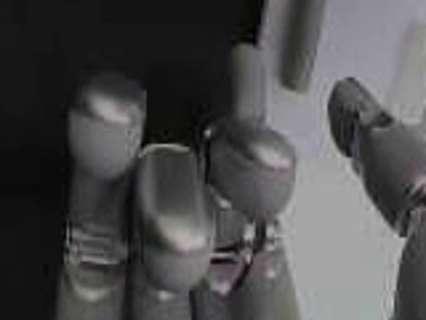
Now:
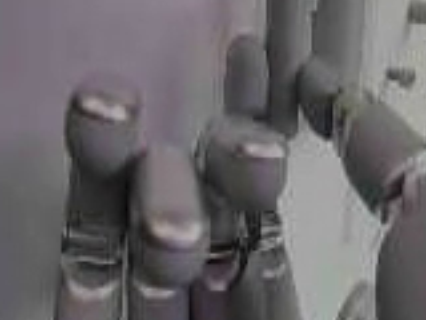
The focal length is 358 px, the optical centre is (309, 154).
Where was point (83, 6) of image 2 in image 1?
[341, 20]
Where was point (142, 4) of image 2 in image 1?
[367, 31]
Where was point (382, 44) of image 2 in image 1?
out of view
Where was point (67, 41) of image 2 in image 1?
[328, 37]
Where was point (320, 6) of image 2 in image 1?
out of view
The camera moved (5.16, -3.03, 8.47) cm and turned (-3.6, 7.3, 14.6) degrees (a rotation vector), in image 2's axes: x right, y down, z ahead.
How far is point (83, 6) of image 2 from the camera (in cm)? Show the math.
Same point in image 1: (341, 20)
Lens distortion: too large to triangulate
Estimated depth ≈ 10.1 cm
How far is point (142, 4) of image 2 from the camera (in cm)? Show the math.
Same point in image 1: (367, 31)
Lens distortion: too large to triangulate
Estimated depth ≈ 11.8 cm
